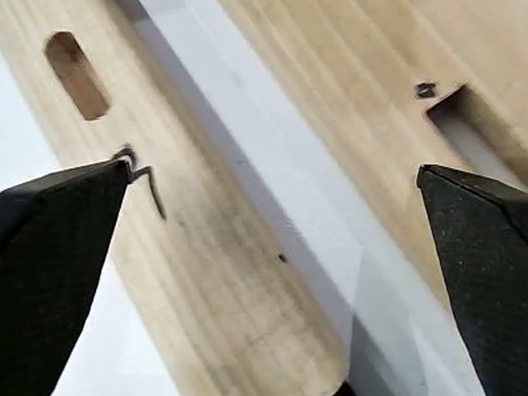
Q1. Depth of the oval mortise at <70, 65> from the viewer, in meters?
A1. It's 0.129 m away.

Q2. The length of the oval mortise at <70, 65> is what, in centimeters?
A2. About 3.2 cm.

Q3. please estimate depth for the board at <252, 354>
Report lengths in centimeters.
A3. I'd say 10.3 cm.

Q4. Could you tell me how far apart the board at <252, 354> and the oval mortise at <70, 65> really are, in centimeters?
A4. Roughly 10.3 cm in a straight line.

